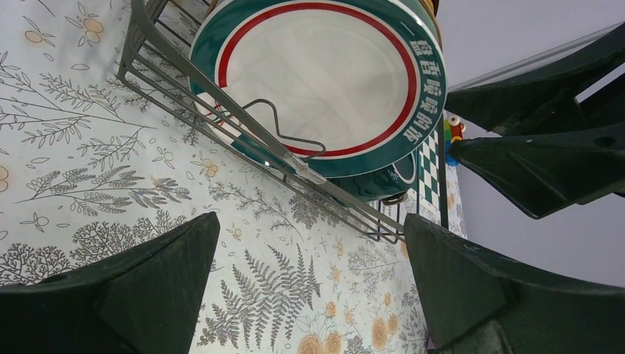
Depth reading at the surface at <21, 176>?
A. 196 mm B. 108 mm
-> A.
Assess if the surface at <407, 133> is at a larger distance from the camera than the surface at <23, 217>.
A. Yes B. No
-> A.
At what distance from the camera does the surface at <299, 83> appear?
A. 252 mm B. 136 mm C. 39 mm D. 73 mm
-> A.
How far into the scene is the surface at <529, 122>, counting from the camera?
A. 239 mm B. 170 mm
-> A.
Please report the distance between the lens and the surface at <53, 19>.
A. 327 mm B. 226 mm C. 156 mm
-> B.
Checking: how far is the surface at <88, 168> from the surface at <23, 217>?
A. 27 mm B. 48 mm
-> B.
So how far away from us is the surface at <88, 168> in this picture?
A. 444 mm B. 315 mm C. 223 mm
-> C.
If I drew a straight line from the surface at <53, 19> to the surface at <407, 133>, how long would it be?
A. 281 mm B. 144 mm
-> A.
